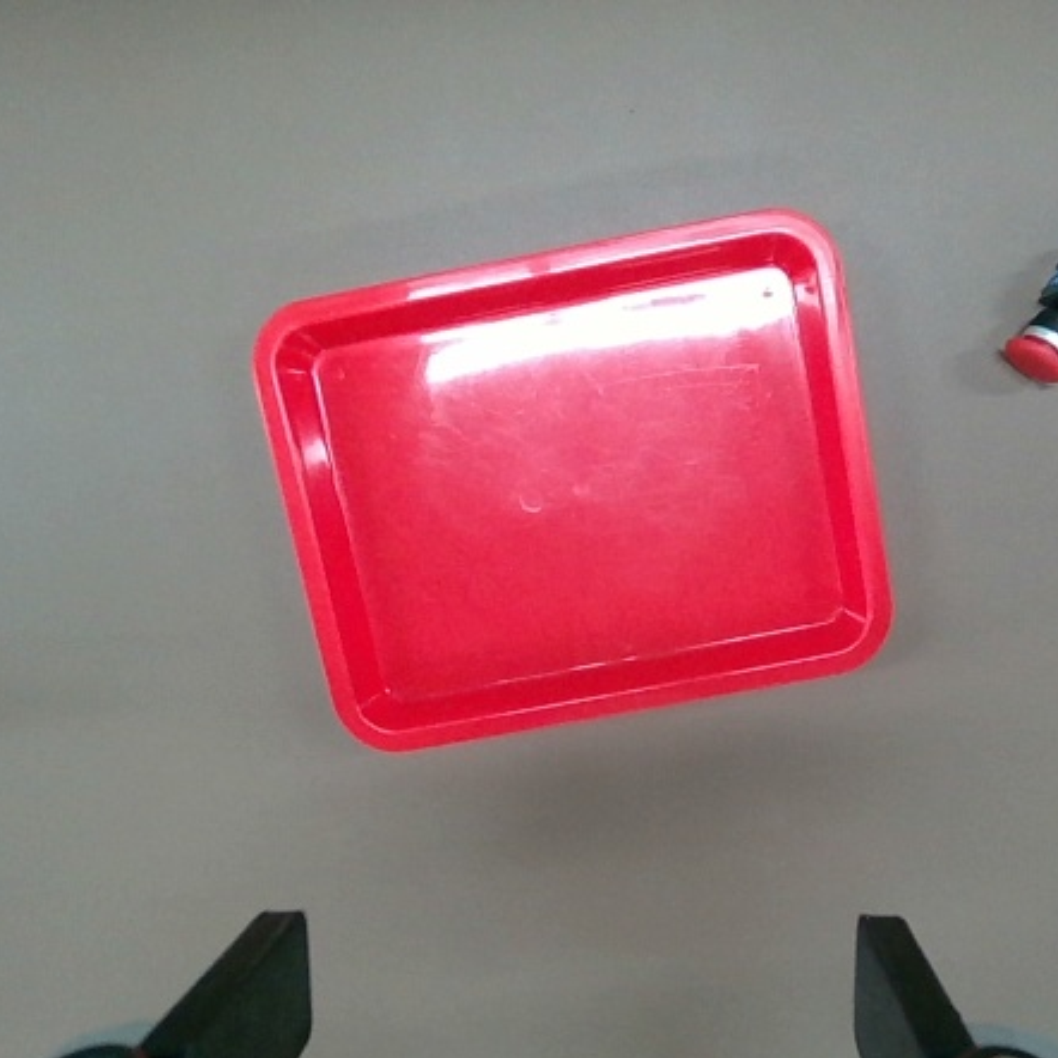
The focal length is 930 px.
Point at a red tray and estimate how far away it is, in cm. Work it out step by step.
Position in the image: (578, 479)
Opposite edges: (293, 536), (865, 430)
Size in the image = √((865 - 293)² + (536 - 430)²) = 582 px
Actual size ≈ 32.9 cm
Depth = focal length · actual size / size in the image = 930 · 32.9 / 582 = 52.6 cm
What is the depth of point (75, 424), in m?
0.55
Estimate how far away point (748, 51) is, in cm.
51.6
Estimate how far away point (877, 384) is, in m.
0.54
